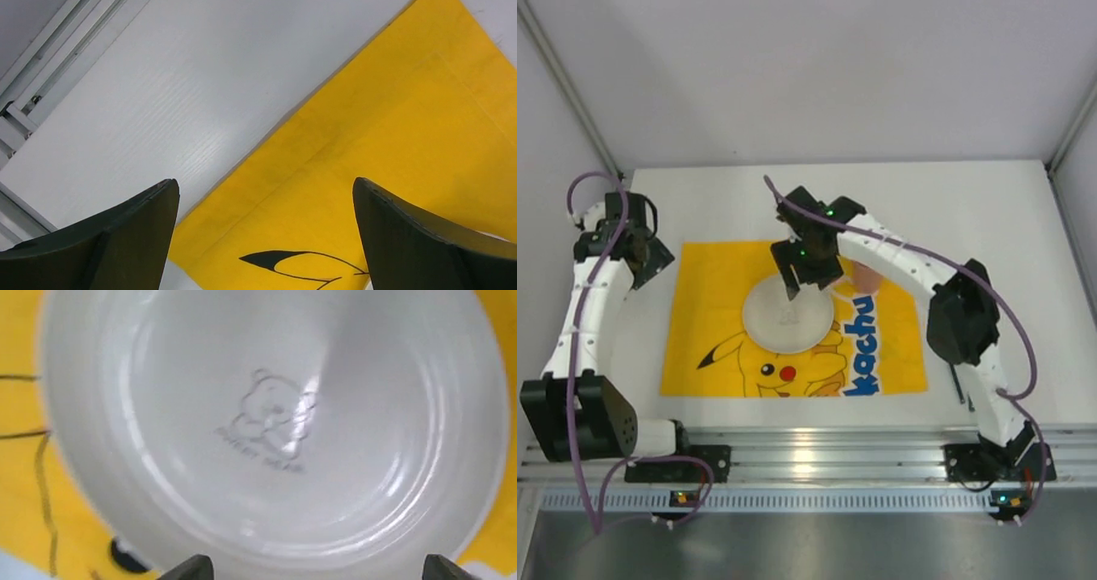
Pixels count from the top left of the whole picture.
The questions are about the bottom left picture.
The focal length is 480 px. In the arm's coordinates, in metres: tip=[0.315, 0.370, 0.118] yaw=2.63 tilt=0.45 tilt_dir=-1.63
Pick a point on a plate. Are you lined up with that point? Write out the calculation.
Plate: at (274, 406)
Where the gripper would land: (355, 461)
Offset right in the image: about -0.037 m
Offset up in the image: about 0.024 m
Image right, in the arm's axes = (cos(yaw), sin(yaw)) = (cos(2.63), sin(2.63)) = (-0.872, 0.490)
Image up, in the arm's axes = (-sin(yaw), cos(yaw)) = (-0.490, -0.872)
Move = offset right * image right + offset up * image up = -0.037 * (-0.872, 0.490) + 0.024 * (-0.490, -0.872) = (0.021, -0.039) m
New position = tip + move = (0.315, 0.370) + (0.021, -0.039) = (0.336, 0.331) m
Distance to move = sqrt(0.021^2 + (-0.039)^2) = 0.044 m
Lined up (within 0.02 m)? 0.044 >= 0.02, so no
